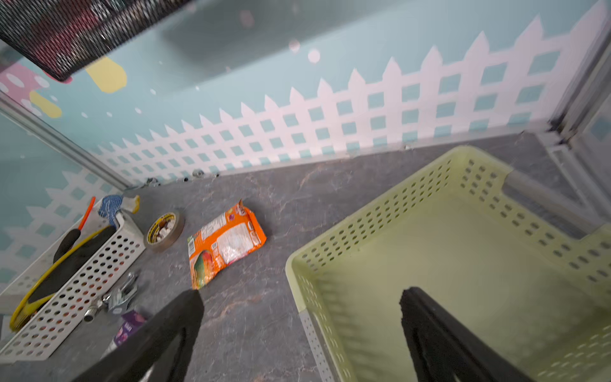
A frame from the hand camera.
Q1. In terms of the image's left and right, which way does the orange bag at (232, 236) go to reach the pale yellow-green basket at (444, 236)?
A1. Right.

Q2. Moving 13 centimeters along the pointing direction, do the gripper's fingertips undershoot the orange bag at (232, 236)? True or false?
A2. True.

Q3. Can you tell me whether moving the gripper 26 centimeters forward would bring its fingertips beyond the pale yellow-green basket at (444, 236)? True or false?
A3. True.

